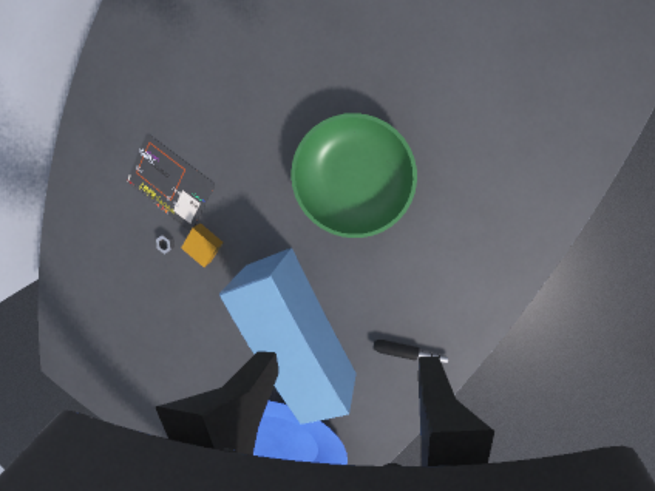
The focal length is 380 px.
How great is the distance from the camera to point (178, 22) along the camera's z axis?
0.924 ft

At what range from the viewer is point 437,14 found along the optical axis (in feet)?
0.80

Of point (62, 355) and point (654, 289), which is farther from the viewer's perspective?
point (654, 289)

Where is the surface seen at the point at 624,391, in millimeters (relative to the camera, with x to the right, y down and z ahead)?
(1159, 602, 1122)

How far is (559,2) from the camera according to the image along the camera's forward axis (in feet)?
0.72

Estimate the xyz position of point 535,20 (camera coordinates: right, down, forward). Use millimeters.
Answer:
(154, -176, 230)

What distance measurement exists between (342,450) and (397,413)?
78 millimetres

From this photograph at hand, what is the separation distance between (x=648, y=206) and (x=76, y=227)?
138.6cm

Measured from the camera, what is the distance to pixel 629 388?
1.11 meters

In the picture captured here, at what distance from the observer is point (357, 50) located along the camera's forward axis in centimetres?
26.6

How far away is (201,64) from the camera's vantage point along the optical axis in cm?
29.1

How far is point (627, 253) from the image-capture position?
959 millimetres

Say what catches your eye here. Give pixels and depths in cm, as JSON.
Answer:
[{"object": "plug", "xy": [403, 351], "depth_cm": 33.1}, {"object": "nut", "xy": [169, 241], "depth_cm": 34.2}, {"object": "block", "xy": [295, 334], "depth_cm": 28.6}, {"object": "card", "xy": [170, 182], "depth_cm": 33.0}, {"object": "bowl", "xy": [354, 175], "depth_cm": 29.5}]

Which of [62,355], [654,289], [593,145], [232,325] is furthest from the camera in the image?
[654,289]

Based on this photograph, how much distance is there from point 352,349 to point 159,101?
28.9 centimetres

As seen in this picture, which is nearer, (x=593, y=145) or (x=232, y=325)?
(x=593, y=145)

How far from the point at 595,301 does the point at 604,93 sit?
107.8 centimetres

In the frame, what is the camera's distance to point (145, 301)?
0.38 metres
